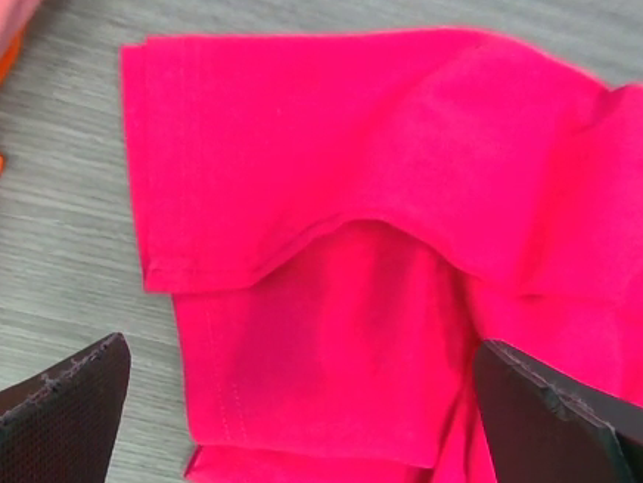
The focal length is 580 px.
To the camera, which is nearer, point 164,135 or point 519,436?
point 519,436

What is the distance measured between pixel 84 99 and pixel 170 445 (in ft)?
0.484

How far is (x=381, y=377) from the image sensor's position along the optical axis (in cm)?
22.4

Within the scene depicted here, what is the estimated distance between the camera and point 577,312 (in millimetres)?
217

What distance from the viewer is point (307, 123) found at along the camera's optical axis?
24.9 centimetres

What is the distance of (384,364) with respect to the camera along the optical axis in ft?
0.741

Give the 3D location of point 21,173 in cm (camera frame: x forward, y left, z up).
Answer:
(23.8, 12.3, 2.8)

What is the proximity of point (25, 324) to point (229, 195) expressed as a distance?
0.318 feet

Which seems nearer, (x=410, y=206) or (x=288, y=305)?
(x=410, y=206)

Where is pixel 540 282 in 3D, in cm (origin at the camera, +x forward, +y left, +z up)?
(22.1, -8.4, -1.6)

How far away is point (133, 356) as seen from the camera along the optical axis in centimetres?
23.3

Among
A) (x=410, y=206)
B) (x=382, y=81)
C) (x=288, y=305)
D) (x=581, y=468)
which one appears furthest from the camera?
(x=382, y=81)

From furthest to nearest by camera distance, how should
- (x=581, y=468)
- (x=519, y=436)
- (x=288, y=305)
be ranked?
(x=288, y=305) > (x=519, y=436) > (x=581, y=468)

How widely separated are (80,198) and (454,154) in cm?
15.3

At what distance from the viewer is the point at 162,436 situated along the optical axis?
229 millimetres

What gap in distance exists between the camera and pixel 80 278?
0.771ft

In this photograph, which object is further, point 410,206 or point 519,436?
point 410,206

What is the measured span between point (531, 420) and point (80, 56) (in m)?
0.227

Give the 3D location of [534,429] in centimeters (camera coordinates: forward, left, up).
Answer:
(11.0, -4.2, -3.7)

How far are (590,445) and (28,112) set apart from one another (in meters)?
0.240

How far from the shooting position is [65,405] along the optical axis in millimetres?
108

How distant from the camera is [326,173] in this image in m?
0.241

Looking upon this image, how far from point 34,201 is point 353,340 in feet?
0.465
